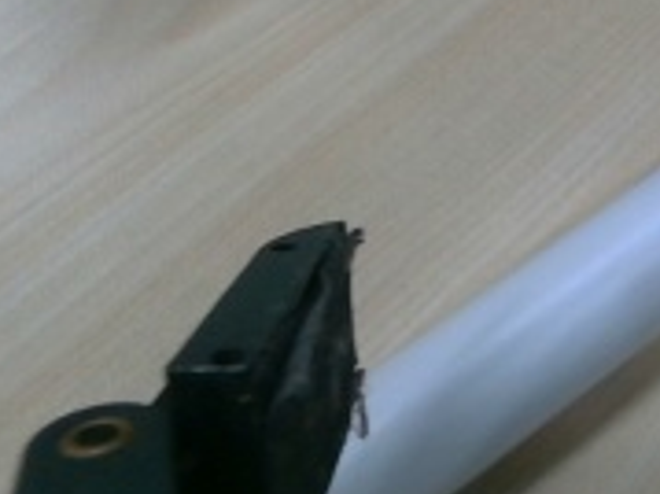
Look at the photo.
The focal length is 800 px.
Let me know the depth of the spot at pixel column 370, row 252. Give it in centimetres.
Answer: The distance between the lens and the spot at pixel column 370, row 252 is 16.7 cm.
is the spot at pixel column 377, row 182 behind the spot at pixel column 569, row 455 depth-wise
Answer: Yes.
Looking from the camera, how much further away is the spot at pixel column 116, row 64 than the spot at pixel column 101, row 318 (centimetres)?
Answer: The depth gap between the spot at pixel column 101, row 318 and the farther spot at pixel column 116, row 64 is 3.9 cm.
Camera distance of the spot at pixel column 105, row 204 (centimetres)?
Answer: The estimated depth of the spot at pixel column 105, row 204 from the camera is 18.8 cm.
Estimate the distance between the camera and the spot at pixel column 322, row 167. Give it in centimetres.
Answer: The range from the camera to the spot at pixel column 322, row 167 is 18.1 cm.
